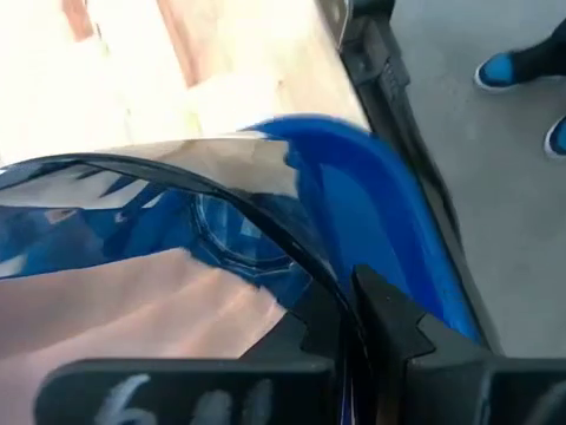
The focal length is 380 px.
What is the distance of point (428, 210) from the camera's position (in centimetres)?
21.3

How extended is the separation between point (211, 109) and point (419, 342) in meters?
0.217

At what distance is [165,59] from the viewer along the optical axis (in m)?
0.255

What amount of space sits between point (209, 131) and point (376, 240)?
125 millimetres

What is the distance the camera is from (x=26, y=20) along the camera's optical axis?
0.873 feet

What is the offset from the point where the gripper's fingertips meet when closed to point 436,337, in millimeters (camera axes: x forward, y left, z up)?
(-45, -7, -1)

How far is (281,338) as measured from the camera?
64mm

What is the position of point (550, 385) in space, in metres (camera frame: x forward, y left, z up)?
(0.034, -0.025, -0.016)

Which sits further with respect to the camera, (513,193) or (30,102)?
(513,193)

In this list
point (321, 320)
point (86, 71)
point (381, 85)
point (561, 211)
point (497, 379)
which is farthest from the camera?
point (561, 211)

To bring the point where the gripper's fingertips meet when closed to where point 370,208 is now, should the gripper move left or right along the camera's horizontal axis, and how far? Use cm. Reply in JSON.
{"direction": "right", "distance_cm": 3.4}

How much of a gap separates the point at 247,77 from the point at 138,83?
7.0cm

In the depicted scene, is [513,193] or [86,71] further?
[513,193]

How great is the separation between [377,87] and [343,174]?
6.0 cm

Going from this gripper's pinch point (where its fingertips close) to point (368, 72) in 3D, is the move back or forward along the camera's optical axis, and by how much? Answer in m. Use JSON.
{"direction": "forward", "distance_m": 0.127}

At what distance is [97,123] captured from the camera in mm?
254

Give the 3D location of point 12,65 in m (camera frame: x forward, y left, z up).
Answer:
(0.264, 0.177, 0.096)

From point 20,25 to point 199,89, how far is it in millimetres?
129

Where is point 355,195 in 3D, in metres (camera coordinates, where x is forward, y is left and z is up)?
(0.228, -0.044, 0.010)

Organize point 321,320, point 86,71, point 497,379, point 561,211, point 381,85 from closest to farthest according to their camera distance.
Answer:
1. point 497,379
2. point 321,320
3. point 381,85
4. point 86,71
5. point 561,211

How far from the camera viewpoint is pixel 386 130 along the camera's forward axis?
0.233 metres

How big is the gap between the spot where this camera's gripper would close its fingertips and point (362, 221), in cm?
12.3

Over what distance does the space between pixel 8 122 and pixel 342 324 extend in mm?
278

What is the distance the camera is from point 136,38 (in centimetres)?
25.8

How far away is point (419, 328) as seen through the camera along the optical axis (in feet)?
0.215

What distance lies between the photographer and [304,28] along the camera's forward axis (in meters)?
0.248
